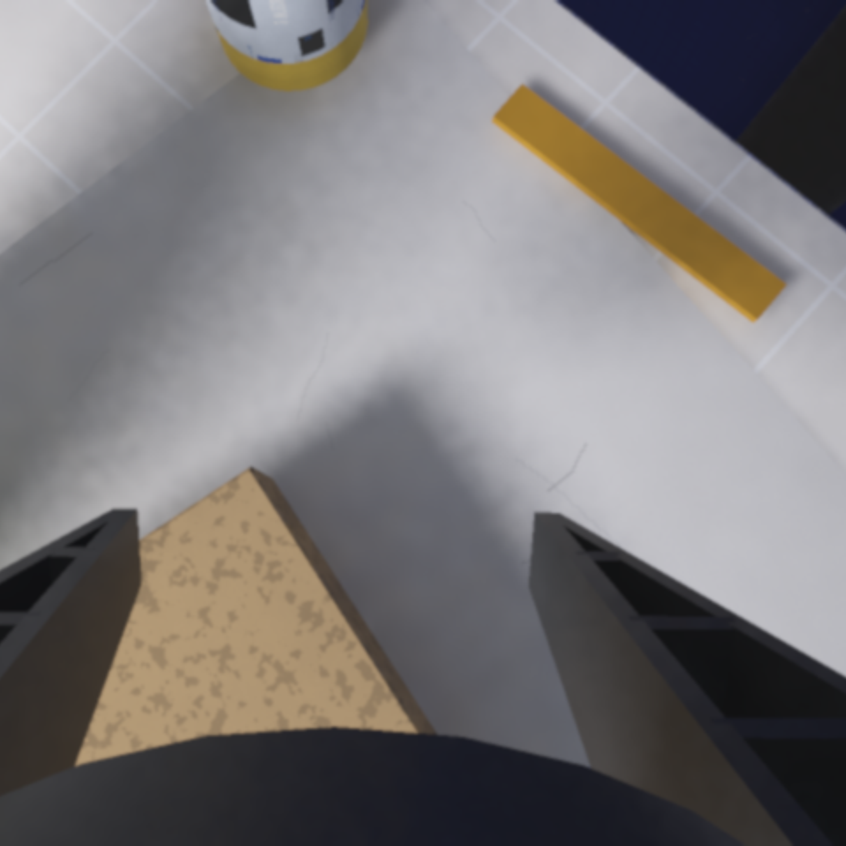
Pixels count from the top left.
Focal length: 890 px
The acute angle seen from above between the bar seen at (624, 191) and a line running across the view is 40°.
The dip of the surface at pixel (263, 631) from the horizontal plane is 0°.
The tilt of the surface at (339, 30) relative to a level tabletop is 90°.
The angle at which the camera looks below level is 82°.
